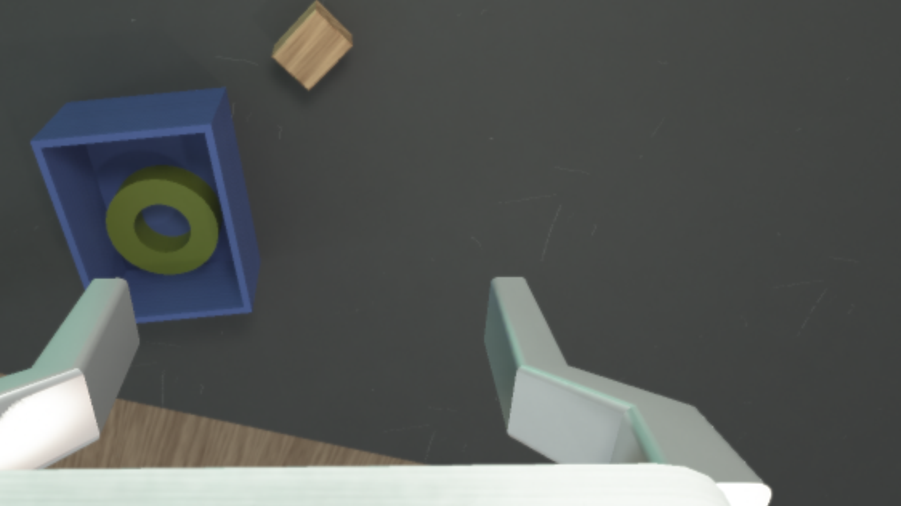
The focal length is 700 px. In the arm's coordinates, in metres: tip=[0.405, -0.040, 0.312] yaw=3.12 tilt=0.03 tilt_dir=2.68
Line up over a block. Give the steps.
Block: at (311, 45)
Where the gripper would land: (324, 39)
Error right in the picture: about -0.006 m
Error up in the picture: about -0.003 m
Picture right, in the arm's axes = (cos(yaw), sin(yaw)) = (cos(3.12), sin(3.12)) = (-1.000, 0.022)
Picture up, in the arm's axes = (-sin(yaw), cos(yaw)) = (-0.022, -1.000)
Move = error right * picture right + error up * picture up = -0.006 * (-1.000, 0.022) + (-0.003) * (-0.022, -1.000) = (0.006, 0.003) m
New position = tip + move = (0.405, -0.040) + (0.006, 0.003) = (0.411, -0.037) m
Length of the move = sqrt(0.006^2 + 0.003^2) = 0.007 m
Lined up to begin with (within 0.02 m)? 0.007 < 0.02, so yes
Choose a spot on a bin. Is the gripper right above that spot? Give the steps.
Bin: at (111, 164)
Where the gripper would land: (324, 39)
Error right in the picture: about -0.123 m
Error up in the picture: about -0.076 m
Picture right, in the arm's axes = (cos(yaw), sin(yaw)) = (cos(3.12), sin(3.12)) = (-1.000, 0.022)
Picture up, in the arm's axes = (-sin(yaw), cos(yaw)) = (-0.022, -1.000)
Move = error right * picture right + error up * picture up = -0.123 * (-1.000, 0.022) + (-0.076) * (-0.022, -1.000) = (0.125, 0.073) m
New position = tip + move = (0.405, -0.040) + (0.125, 0.073) = (0.530, 0.033) m
Length of the move = sqrt(0.125^2 + 0.073^2) = 0.145 m
Lined up (within 0.02 m)? 0.145 >= 0.02, so no
